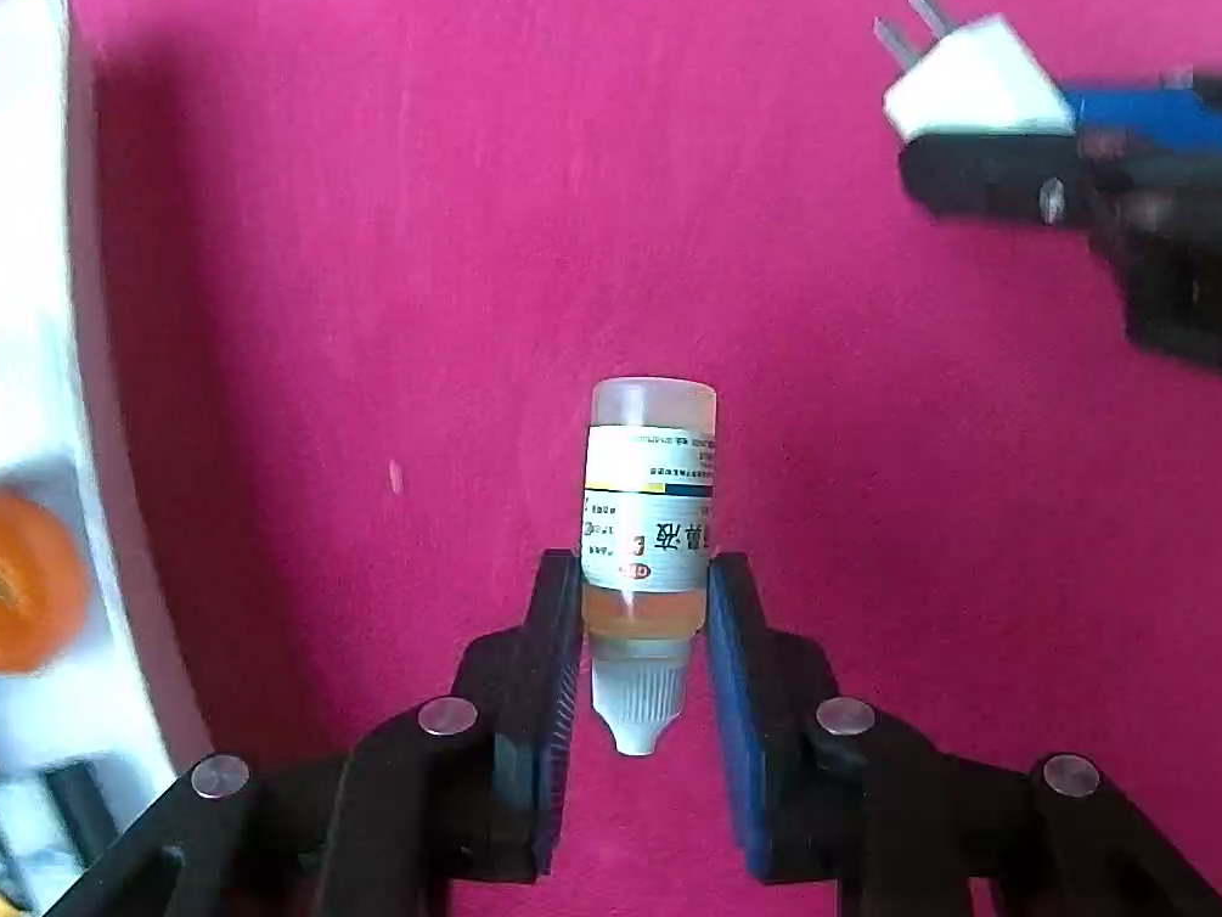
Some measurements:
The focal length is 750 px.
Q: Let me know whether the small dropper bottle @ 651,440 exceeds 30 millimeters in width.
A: no
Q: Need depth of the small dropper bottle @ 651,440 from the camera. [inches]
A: ~4.6 inches
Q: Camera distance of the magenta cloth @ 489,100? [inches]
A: ~8.0 inches
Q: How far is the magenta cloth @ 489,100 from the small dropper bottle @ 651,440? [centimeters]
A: ~13.6 centimeters
